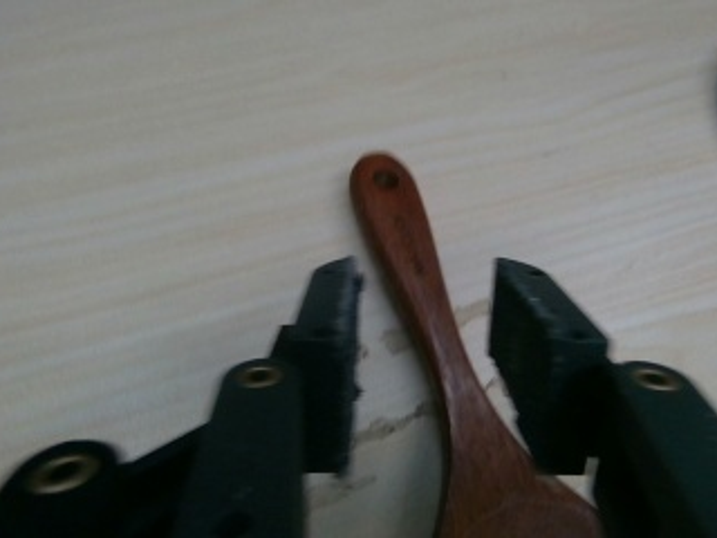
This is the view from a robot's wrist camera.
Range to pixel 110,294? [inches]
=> 6.4
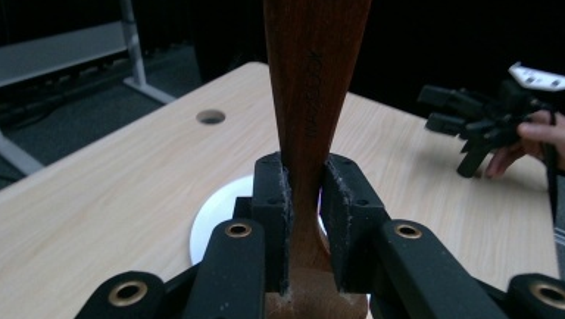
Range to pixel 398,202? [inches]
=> 17.1
